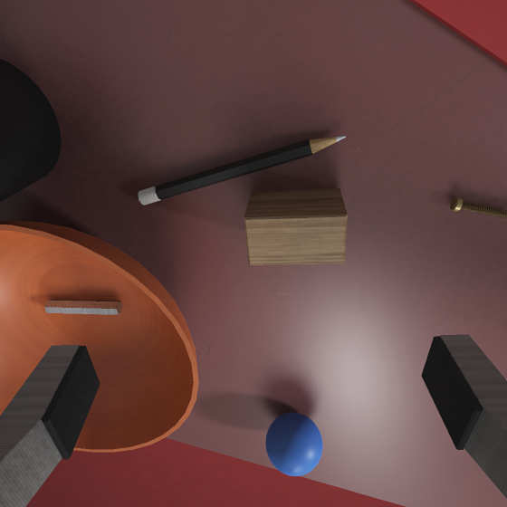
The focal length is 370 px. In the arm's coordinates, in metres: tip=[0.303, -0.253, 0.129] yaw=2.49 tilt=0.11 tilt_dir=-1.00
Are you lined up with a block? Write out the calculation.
Block: pixel (296, 227)
Where the gripper would land: (279, 189)
Error right in the picture ~ 0.009 m
Error up in the picture ~ -0.006 m
Picture right, in the arm's axes = (cos(yaw), sin(yaw)) = (cos(2.49), sin(2.49)) = (-0.795, 0.606)
Picture up, in the arm's axes = (-sin(yaw), cos(yaw)) = (-0.606, -0.795)
Move = error right * picture right + error up * picture up = 0.009 * (-0.795, 0.606) + (-0.006) * (-0.606, -0.795) = (-0.004, 0.010) m
Target = tip + move = (0.303, -0.253) + (-0.004, 0.010) = (0.299, -0.243) m
Distance to move = sqrt((-0.004)**2 + 0.010**2) = 0.011 m
Lined up (within 0.02 m)? 0.011 < 0.02, so yes
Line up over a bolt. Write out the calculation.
Bolt: pixel (470, 206)
Where the gripper would land: (279, 189)
Error right in the picture ~ 0.098 m
Error up in the picture ~ -0.007 m
Picture right, in the arm's axes = (cos(yaw), sin(yaw)) = (cos(2.49), sin(2.49)) = (-0.795, 0.606)
Picture up, in the arm's axes = (-sin(yaw), cos(yaw)) = (-0.606, -0.795)
Move = error right * picture right + error up * picture up = 0.098 * (-0.795, 0.606) + (-0.007) * (-0.606, -0.795) = (-0.074, 0.065) m
Target = tip + move = (0.303, -0.253) + (-0.074, 0.065) = (0.229, -0.188) m
Distance to move = sqrt((-0.074)**2 + 0.065**2) = 0.098 m
Lined up before moving (within 0.02 m)? 0.098 >= 0.02, so no
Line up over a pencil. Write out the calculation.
Pencil: pixel (235, 169)
Where the gripper would land: (279, 189)
Error right in the picture ~ -0.022 m
Error up in the picture ~ 0.014 m
Picture right, in the arm's axes = (cos(yaw), sin(yaw)) = (cos(2.49), sin(2.49)) = (-0.795, 0.606)
Picture up, in the arm's axes = (-sin(yaw), cos(yaw)) = (-0.606, -0.795)
Move = error right * picture right + error up * picture up = -0.022 * (-0.795, 0.606) + 0.014 * (-0.606, -0.795) = (0.009, -0.024) m
Target = tip + move = (0.303, -0.253) + (0.009, -0.024) = (0.312, -0.277) m
Distance to move = sqrt(0.009**2 + (-0.024)**2) = 0.026 m
Lined up before moving (within 0.02 m)? 0.026 >= 0.02, so no
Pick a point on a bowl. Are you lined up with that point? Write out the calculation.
Bowl: pixel (116, 345)
Where the gripper would land: (279, 189)
Error right in the picture ~ -0.119 m
Error up in the picture ~ -0.118 m
Picture right, in the arm's axes = (cos(yaw), sin(yaw)) = (cos(2.49), sin(2.49)) = (-0.795, 0.606)
Picture up, in the arm's axes = (-sin(yaw), cos(yaw)) = (-0.606, -0.795)
Move = error right * picture right + error up * picture up = -0.119 * (-0.795, 0.606) + (-0.118) * (-0.606, -0.795) = (0.166, 0.022) m
Target = tip + move = (0.303, -0.253) + (0.166, 0.022) = (0.469, -0.231) m
Distance to move = sqrt(0.166**2 + 0.022**2) = 0.167 m
Lined up (within 0.02 m)? 0.167 >= 0.02, so no
